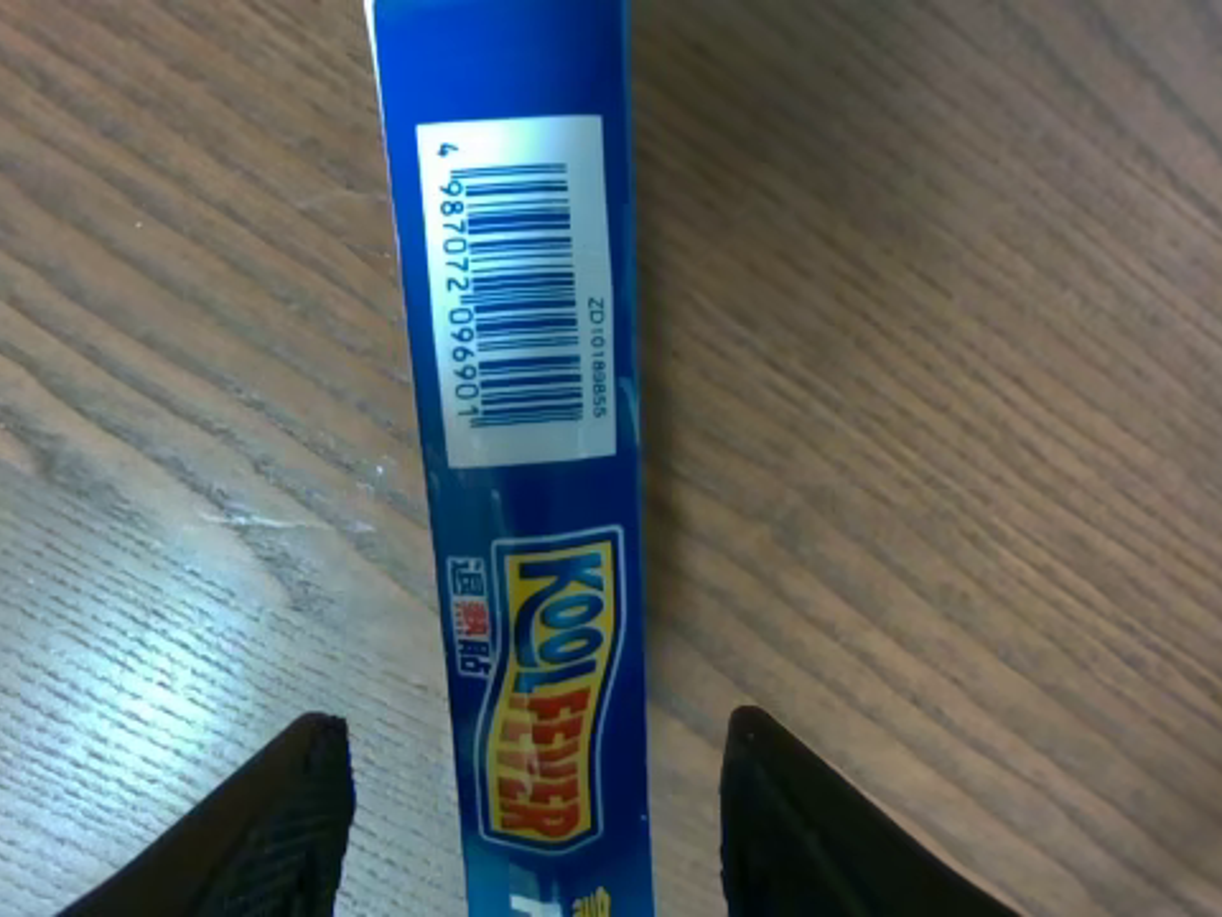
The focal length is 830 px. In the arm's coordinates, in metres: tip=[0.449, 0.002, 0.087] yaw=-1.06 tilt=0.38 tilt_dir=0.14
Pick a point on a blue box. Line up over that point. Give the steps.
Blue box: at (500, 67)
Spot straight below the gripper: (509, 753)
Error right in the image ~ -0.003 m
Error up in the image ~ 0.073 m
Image right, in the arm's axes = (cos(yaw), sin(yaw)) = (cos(-1.06), sin(-1.06)) = (0.489, -0.872)
Image up, in the arm's axes = (-sin(yaw), cos(yaw)) = (0.872, 0.489)
Move = error right * image right + error up * image up = -0.003 * (0.489, -0.872) + 0.073 * (0.872, 0.489) = (0.062, 0.038) m
Goal = tip + move = (0.449, 0.002) + (0.062, 0.038) = (0.511, 0.040) m
Distance to move = sqrt(0.062**2 + 0.038**2) = 0.073 m
Lined up already (within 0.02 m)? 0.073 >= 0.02, so no
